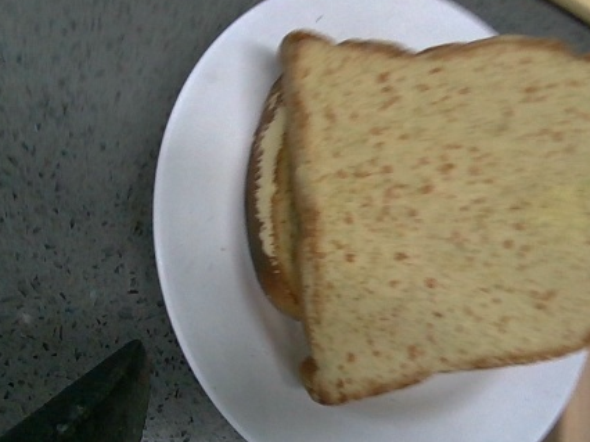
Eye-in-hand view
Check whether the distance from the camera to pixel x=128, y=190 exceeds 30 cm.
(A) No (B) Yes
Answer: A
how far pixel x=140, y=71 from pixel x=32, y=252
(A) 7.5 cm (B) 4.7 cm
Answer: A
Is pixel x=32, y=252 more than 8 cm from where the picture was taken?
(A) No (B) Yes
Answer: B
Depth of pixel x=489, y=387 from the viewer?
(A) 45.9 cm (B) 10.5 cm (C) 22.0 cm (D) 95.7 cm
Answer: C
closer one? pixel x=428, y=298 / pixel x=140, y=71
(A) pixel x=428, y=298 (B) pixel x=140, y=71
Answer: A
